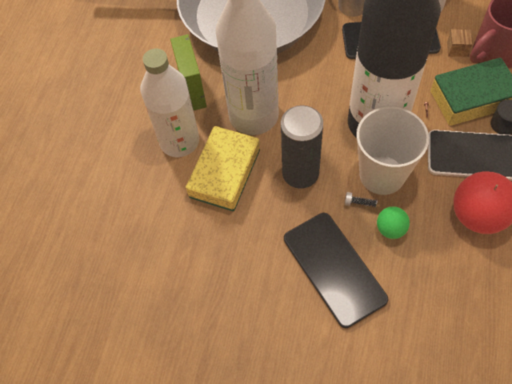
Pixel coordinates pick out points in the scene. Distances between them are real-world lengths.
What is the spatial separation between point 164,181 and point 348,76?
1.080 ft

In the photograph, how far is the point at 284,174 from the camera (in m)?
0.859

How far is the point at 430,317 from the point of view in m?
0.776

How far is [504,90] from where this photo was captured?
885 millimetres

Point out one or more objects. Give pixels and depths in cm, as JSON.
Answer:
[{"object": "bottle", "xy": [169, 105], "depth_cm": 79.3}, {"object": "box", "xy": [189, 70], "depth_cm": 87.5}]

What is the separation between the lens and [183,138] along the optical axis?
0.868 meters

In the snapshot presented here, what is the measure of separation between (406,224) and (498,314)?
15.8 centimetres

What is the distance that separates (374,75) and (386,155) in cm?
15.4

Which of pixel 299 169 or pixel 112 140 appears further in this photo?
pixel 112 140

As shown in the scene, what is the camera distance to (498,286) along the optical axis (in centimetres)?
79.0

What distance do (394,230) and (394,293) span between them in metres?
0.080

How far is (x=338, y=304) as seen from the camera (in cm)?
78.1

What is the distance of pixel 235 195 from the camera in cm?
83.7

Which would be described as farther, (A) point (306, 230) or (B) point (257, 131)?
(B) point (257, 131)

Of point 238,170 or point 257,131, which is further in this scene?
point 257,131

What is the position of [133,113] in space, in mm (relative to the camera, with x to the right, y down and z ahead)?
(-189, -121, 946)

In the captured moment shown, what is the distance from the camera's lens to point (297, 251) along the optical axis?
0.818 metres

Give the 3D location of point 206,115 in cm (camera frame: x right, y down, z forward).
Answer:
(-7.5, -11.6, 93.7)
